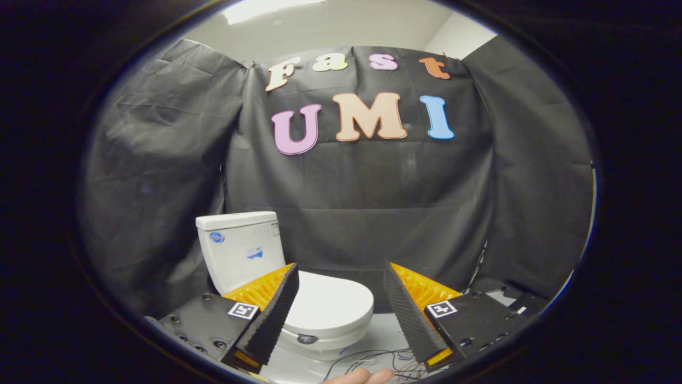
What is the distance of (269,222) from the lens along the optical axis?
674mm

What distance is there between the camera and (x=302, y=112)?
0.820 m

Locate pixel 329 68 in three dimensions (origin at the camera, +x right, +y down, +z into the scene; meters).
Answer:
(-0.101, -0.901, 0.760)

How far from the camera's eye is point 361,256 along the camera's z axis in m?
0.832

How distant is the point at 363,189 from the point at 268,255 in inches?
21.61

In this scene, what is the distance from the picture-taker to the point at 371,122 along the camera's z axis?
762 millimetres

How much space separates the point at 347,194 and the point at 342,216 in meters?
0.127

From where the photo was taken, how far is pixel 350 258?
2.748 ft

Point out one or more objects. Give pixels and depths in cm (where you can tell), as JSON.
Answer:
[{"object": "toilet lid", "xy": [331, 306]}, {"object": "tank", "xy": [240, 248], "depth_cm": 52.6}]

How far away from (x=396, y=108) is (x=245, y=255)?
3.270 feet

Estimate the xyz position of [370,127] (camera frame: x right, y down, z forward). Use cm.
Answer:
(11.6, -39.5, 76.7)

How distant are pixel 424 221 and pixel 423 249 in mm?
168

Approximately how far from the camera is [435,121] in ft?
2.396

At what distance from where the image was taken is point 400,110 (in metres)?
0.742

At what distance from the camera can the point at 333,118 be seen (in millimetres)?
790

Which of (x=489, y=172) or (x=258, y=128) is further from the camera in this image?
(x=258, y=128)
